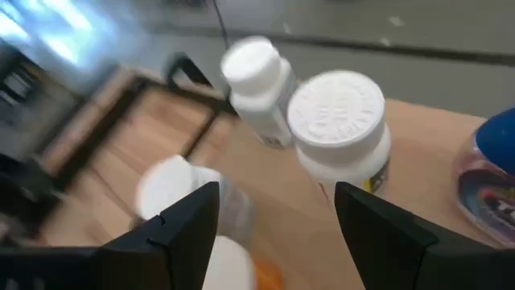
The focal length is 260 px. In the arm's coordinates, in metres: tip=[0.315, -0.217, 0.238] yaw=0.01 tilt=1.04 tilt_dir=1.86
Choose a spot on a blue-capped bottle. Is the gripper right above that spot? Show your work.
Blue-capped bottle: pixel (495, 164)
Going straight down, the gripper lands at: (327, 246)
Offset right in the image ≈ 0.085 m
Offset up in the image ≈ 0.009 m
Image right, in the arm's axes = (cos(yaw), sin(yaw)) = (cos(0.01), sin(0.01)) = (1.000, 0.010)
Image up, in the arm's axes = (-sin(yaw), cos(yaw)) = (-0.010, 1.000)
Move = offset right × image right + offset up × image up = 0.085 × (1.000, 0.010) + 0.009 × (-0.010, 1.000) = (0.085, 0.010) m
Target = tip + move = (0.315, -0.217) + (0.085, 0.010) = (0.400, -0.207) m
Length of the move = √(0.085² + 0.010²) = 0.086 m
Lined up (within 0.02 m)? 0.086 ≥ 0.02, so no
